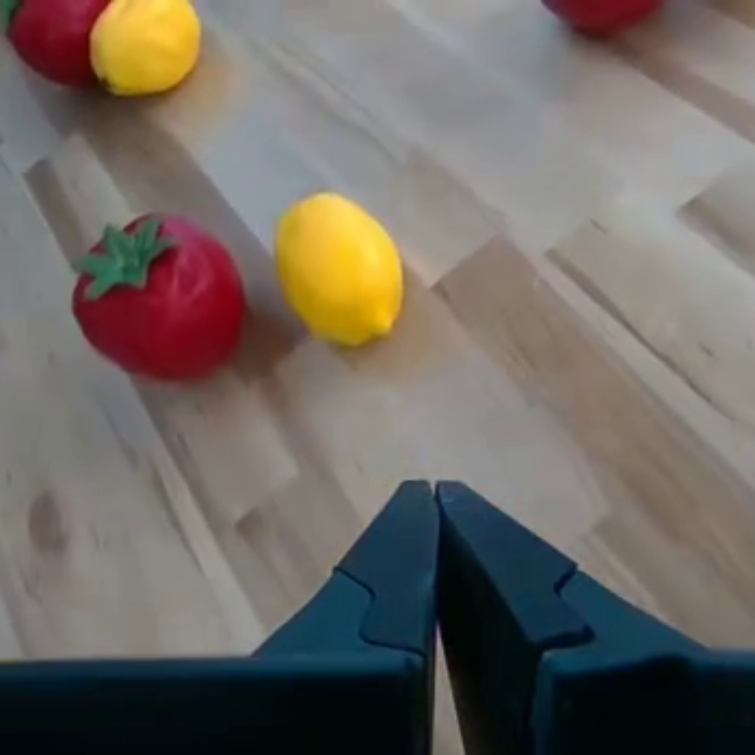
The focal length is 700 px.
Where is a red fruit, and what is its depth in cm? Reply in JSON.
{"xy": [159, 288], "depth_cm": 26.2}
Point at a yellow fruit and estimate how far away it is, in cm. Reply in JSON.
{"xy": [336, 249], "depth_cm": 26.3}
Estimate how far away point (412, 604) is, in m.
0.066
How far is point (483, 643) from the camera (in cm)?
7.6
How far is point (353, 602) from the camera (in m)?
0.066
